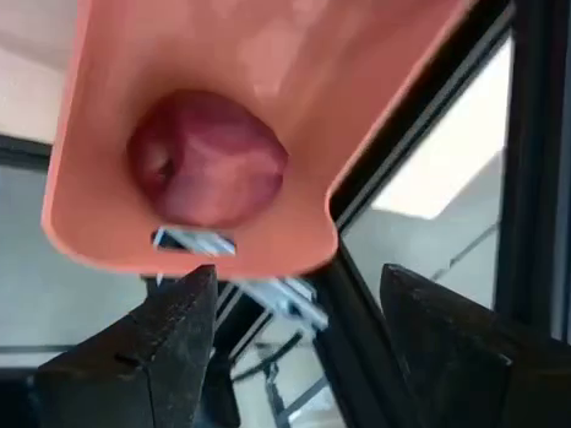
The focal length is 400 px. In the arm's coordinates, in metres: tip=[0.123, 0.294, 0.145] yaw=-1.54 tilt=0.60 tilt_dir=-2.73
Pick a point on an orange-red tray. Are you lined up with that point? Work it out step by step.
Orange-red tray: at (248, 72)
Going straight down, the gripper lands at: (218, 25)
Offset right in the image ≈ 0.013 m
Offset up in the image ≈ -0.027 m
Image right, in the arm's axes = (cos(yaw), sin(yaw)) = (cos(-1.54), sin(-1.54)) = (0.031, -1.000)
Image up, in the arm's axes = (-sin(yaw), cos(yaw)) = (1.000, 0.031)
Move = offset right × image right + offset up × image up = 0.013 × (0.031, -1.000) + (-0.027) × (1.000, 0.031) = (-0.027, -0.014) m
Target = tip + move = (0.123, 0.294) + (-0.027, -0.014) = (0.096, 0.280) m
Distance to move = √((-0.027)² + (-0.014)²) = 0.030 m
Lined up (within 0.02 m)? 0.030 ≥ 0.02, so no
